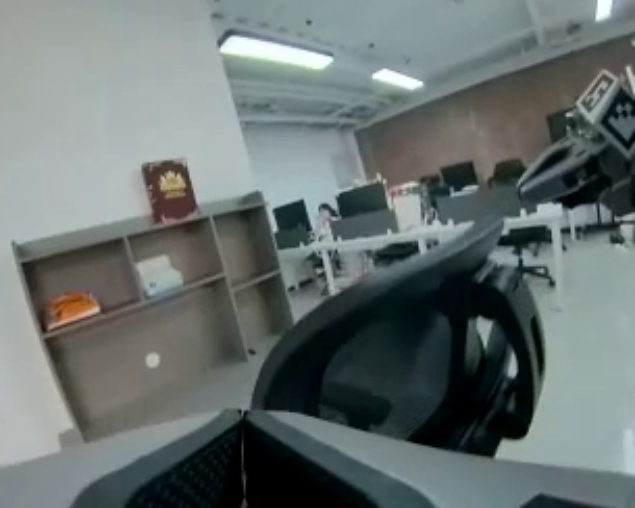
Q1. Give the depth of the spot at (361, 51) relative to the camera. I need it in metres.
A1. ~3.521 m

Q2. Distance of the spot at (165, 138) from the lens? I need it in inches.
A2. ~41.4 in

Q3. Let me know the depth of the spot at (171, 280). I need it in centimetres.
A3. ~94.8 cm

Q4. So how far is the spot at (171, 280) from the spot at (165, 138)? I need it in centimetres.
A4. ~54.8 cm

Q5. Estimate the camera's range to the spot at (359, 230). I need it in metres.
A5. ~3.438 m

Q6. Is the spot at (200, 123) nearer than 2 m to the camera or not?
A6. yes

